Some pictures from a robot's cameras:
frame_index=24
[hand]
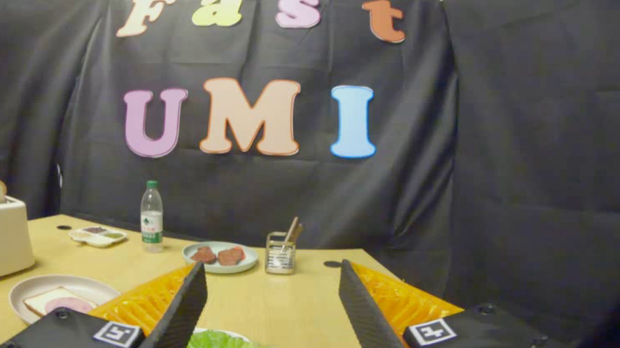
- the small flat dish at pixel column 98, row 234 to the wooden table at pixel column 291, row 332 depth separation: 27cm
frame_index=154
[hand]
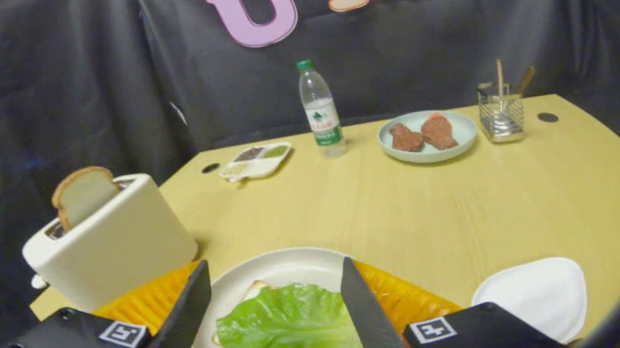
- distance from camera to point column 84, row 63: 61cm
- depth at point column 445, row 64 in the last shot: 67cm
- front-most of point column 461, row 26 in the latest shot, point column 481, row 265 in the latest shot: point column 481, row 265 in the latest shot
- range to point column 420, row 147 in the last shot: 51cm
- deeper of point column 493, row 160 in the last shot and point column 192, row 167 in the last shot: point column 192, row 167 in the last shot
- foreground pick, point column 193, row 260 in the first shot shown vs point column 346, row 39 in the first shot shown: point column 193, row 260 in the first shot shown
